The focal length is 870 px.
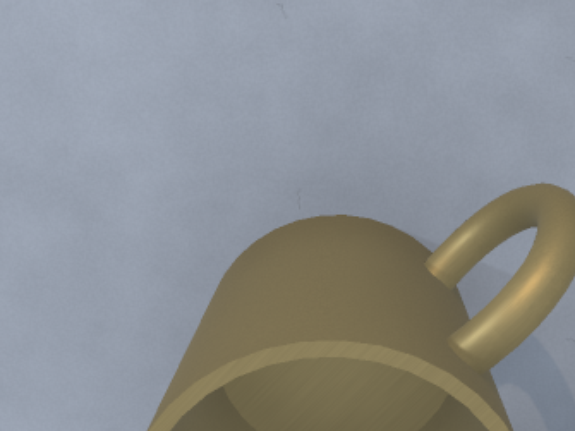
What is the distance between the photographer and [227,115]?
0.236 metres

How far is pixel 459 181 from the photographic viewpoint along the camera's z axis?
236 millimetres

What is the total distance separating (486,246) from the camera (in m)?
0.210

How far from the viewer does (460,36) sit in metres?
0.227

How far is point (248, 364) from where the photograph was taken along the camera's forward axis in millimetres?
148

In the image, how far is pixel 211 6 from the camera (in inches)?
9.08

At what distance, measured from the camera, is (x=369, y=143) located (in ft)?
0.772

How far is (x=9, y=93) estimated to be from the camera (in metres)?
0.239
